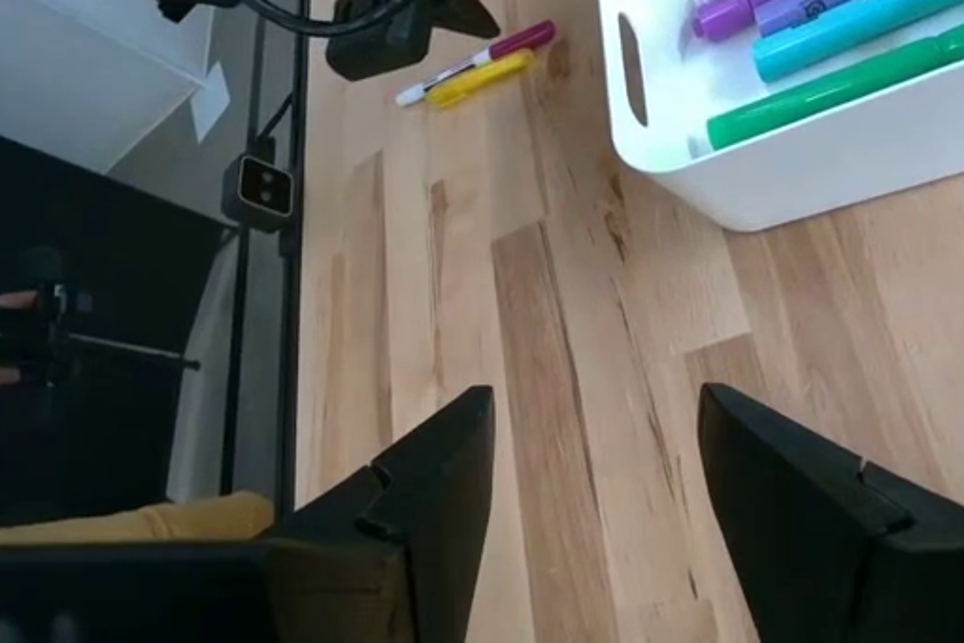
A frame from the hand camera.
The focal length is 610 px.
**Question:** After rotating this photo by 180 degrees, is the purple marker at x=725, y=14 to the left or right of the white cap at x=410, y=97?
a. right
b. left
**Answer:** b

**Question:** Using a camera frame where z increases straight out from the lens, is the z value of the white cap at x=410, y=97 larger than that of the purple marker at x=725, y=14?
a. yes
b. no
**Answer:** a

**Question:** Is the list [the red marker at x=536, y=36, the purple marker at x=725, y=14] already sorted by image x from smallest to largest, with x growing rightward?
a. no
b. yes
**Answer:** b

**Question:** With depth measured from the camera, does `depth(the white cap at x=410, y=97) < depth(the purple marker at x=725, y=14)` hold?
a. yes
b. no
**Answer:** b

